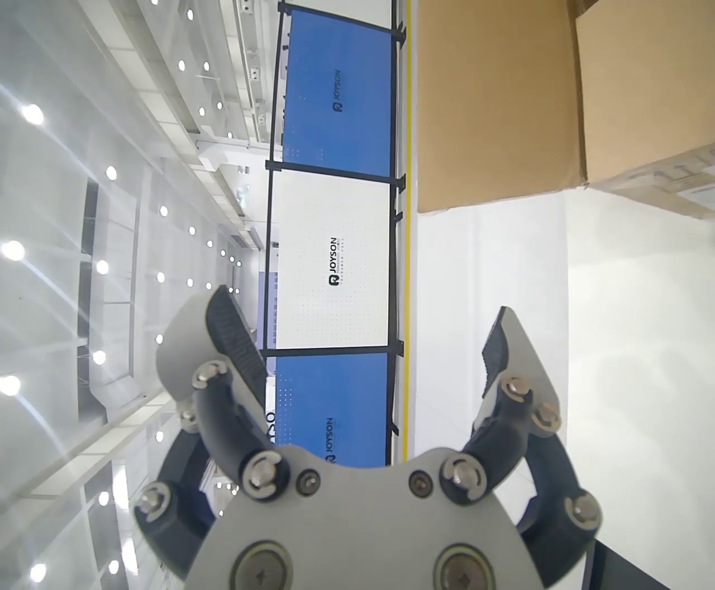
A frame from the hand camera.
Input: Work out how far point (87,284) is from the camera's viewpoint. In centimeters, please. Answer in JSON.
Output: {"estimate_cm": 763}
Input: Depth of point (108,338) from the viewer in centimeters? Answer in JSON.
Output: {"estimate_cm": 841}
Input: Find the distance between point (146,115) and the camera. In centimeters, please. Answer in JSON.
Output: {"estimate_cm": 887}
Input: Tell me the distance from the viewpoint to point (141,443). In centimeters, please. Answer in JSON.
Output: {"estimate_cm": 849}
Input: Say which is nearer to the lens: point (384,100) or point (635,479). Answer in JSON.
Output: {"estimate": "point (635,479)"}
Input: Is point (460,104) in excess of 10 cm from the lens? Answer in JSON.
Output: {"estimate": true}
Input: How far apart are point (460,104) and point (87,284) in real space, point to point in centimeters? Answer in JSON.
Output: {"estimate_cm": 1131}
